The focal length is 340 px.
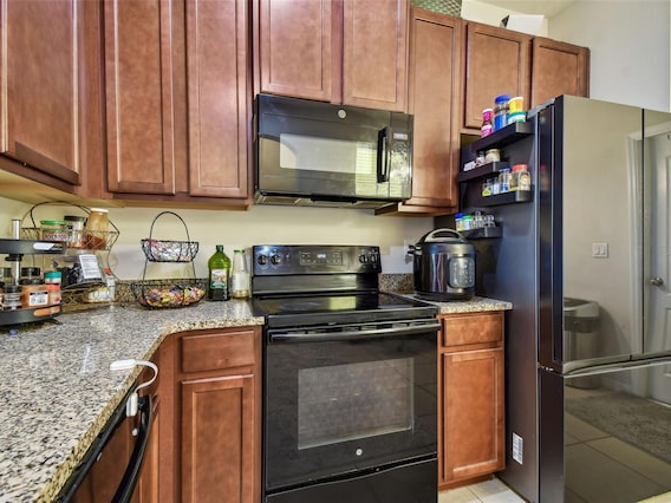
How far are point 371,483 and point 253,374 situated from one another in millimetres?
657

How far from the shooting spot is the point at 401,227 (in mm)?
2160

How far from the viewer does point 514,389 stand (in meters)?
1.62

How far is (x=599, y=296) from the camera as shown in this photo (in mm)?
1434

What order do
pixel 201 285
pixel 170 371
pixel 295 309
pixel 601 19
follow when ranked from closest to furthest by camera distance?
pixel 170 371 → pixel 295 309 → pixel 201 285 → pixel 601 19

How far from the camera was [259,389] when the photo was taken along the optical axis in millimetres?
1278

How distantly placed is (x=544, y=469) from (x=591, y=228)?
1042 millimetres

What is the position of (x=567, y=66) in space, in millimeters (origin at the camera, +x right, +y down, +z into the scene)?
(1416, -1131, 2095)

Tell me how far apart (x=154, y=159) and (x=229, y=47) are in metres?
0.61

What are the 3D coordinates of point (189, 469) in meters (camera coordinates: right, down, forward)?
(-0.52, 0.78, 1.19)

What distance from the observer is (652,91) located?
191cm

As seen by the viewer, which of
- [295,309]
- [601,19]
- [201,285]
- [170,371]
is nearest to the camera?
[170,371]

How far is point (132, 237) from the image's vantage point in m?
1.69

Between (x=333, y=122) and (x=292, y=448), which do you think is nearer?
(x=292, y=448)

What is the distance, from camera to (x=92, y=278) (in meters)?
1.40

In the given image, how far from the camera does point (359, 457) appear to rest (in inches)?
53.2

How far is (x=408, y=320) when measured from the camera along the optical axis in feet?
4.68

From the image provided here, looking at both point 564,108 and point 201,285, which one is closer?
point 564,108

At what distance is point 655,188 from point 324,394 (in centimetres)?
166

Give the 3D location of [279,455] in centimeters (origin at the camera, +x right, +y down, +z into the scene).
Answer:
(-21, 77, 126)

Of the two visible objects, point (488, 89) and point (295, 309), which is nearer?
point (295, 309)

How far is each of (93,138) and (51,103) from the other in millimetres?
271

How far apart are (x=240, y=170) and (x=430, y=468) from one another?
1.55 meters
